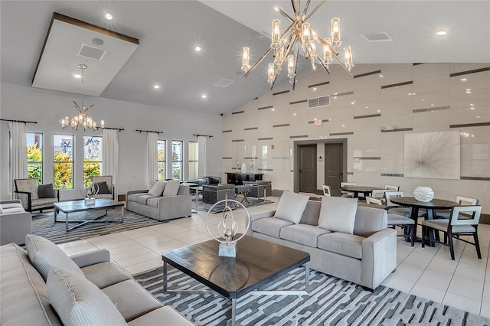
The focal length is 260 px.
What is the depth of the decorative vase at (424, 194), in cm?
428.5
